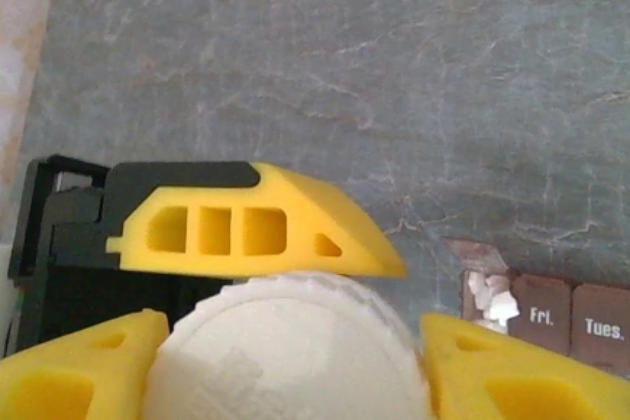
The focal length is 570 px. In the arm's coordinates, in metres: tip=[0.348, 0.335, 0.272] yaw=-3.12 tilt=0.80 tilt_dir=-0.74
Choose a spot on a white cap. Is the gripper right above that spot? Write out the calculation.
White cap: at (291, 380)
Where the gripper would land: (297, 342)
Gap right in the image: about 0.010 m
Gap up in the image: about 0.001 m
Image right, in the arm's axes = (cos(yaw), sin(yaw)) = (cos(-3.12), sin(-3.12)) = (-1.000, -0.022)
Image up, in the arm's axes = (-sin(yaw), cos(yaw)) = (0.022, -1.000)
Move = gap right * image right + gap up * image up = 0.010 * (-1.000, -0.022) + 0.001 * (0.022, -1.000) = (-0.010, -0.001) m
Target = tip + move = (0.348, 0.335) + (-0.010, -0.001) = (0.338, 0.334) m
Length of the move = sqrt((-0.010)^2 + (-0.001)^2) = 0.010 m
Lined up (within 0.02 m)? 0.010 < 0.02, so yes
